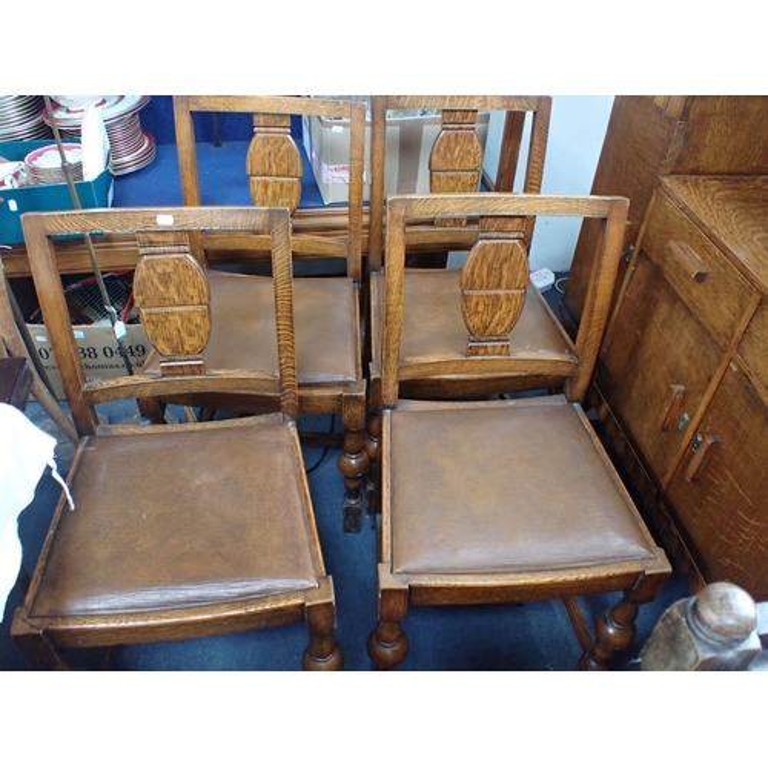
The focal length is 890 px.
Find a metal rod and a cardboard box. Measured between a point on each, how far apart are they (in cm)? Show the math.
Metal rod: pixel (89, 243), depth ≈ 173.2 cm
Cardboard box: pixel (398, 152), depth ≈ 201.9 cm
Gap across the image ≈ 65.9 cm
Depth gap = 201.9 − 173.2 = 28.7 cm
Total distance = √(gap across the image² + depth gap²) = √(65.9² + 28.7²) = 71.9 cm
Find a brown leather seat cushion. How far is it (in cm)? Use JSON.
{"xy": [178, 523], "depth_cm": 136.0}
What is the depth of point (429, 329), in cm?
168.1
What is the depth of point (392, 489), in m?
1.43
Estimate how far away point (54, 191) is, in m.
1.77
